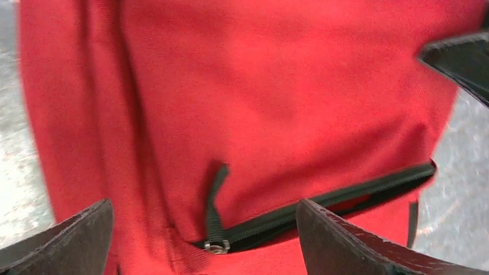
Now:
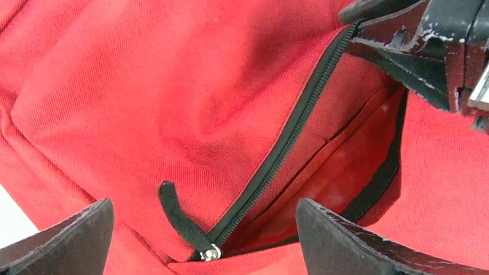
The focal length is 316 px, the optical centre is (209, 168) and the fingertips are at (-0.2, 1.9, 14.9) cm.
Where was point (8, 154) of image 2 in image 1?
[70, 12]
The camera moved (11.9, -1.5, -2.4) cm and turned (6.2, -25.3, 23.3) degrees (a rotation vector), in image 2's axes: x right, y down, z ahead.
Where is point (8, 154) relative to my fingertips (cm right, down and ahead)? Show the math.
Same point in image 1: (70, 12)
Lens distortion: small
Corrected for the turn = (70, 12) rotated by (-6.2, 25.3, -23.3) degrees = (181, 98)
Shift in x = 181 - 8 = 173 px
Pixels from centre = 181 - 209 = -28 px
Depth = (focal length · move right - pixels from centre · move ahead) / shift = (316 · 11.9 - (-28) · (-2.4)) / 173 = (3760.4 - 67.2) / 173 = 3693.2 / 173 = 21.3 cm
Right of the camera ≈ -13.7 cm
Down from the camera ≈ -0.9 cm
Offset = (right, down, depth) - fingertips = (-13.7, -0.9, 21.3) - (-0.2, 1.9, 14.9) = (-13.5, -2.8, 6.4) cm
Between the fingers? no
